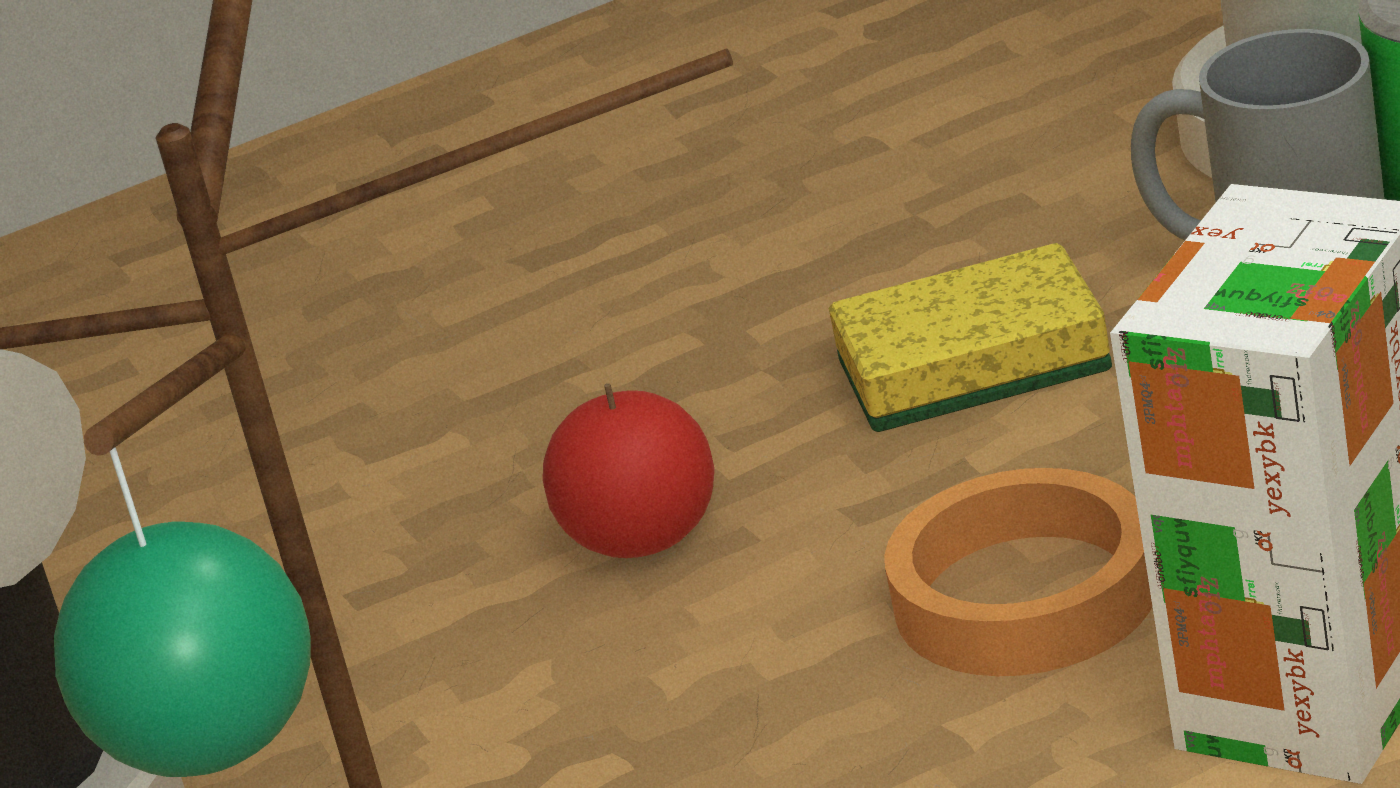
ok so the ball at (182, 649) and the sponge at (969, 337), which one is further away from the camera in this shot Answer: the sponge
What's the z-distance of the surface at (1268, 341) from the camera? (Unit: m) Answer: about 1.16 metres
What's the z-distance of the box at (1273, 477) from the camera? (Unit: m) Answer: about 1.18 metres
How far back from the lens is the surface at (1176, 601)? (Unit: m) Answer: about 1.23 metres
